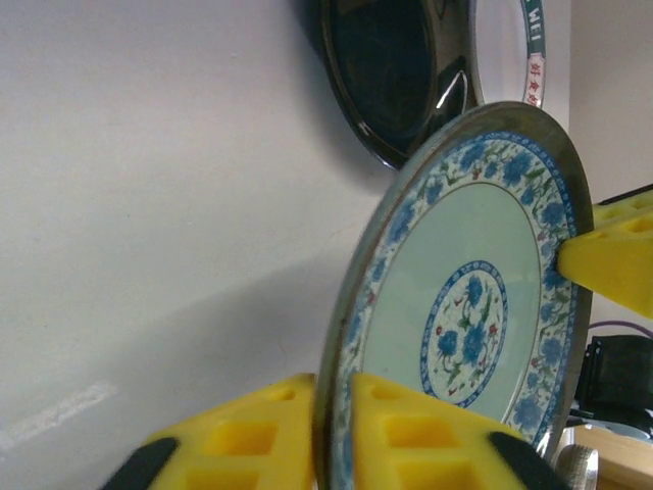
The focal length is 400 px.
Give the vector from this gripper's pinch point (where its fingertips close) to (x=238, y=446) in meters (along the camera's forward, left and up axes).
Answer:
(-0.022, 0.018, -0.002)

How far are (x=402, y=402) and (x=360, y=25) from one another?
0.189 metres

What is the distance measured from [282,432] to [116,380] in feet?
0.308

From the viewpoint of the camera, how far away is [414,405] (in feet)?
0.241

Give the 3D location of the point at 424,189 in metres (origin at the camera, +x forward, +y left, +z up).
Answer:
(0.104, -0.025, 0.014)

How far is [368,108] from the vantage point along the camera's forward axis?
20.5cm

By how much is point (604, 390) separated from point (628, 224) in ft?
0.941

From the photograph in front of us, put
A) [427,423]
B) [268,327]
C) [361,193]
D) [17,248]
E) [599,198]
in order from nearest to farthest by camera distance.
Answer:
[427,423] < [17,248] < [268,327] < [361,193] < [599,198]

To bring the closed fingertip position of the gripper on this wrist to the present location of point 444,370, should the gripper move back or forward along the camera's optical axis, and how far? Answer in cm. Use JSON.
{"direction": "forward", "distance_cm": 3.8}

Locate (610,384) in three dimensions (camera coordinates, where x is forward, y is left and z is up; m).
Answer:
(0.364, -0.260, -0.128)

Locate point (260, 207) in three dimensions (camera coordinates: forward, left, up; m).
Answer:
(0.173, 0.028, 0.016)

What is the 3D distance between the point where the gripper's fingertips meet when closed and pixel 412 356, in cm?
3.4

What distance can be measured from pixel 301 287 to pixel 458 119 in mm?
117

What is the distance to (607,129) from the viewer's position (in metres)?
0.595

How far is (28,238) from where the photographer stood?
11.2cm

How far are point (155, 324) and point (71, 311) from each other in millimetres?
27

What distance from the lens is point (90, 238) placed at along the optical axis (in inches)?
4.89

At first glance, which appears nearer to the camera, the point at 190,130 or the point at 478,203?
the point at 478,203

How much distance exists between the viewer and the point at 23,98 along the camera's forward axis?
0.359ft

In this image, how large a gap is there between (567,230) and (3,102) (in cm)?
19.3

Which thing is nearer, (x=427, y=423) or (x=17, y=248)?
(x=427, y=423)

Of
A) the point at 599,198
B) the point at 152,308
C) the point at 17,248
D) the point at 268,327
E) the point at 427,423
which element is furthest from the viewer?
the point at 599,198

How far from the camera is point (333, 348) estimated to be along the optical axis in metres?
0.080

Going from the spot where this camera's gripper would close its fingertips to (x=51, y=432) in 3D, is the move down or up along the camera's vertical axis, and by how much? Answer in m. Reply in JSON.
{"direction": "down", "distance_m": 0.022}

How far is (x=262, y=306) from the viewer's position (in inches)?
6.96

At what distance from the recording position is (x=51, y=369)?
119mm
